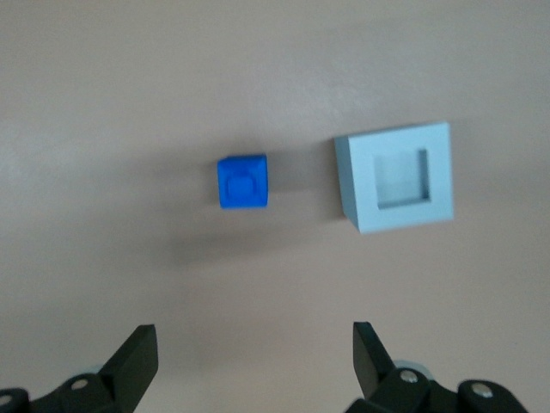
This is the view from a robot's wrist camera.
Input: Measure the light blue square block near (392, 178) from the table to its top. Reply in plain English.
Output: It stands 7.9 cm high.
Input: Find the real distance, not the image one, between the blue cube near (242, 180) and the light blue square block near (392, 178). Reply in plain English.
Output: Roughly 13.9 cm in a straight line.
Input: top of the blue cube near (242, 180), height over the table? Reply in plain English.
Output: It reaches 7.3 cm.
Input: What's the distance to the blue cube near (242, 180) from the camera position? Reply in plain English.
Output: I'd say 30.5 cm.
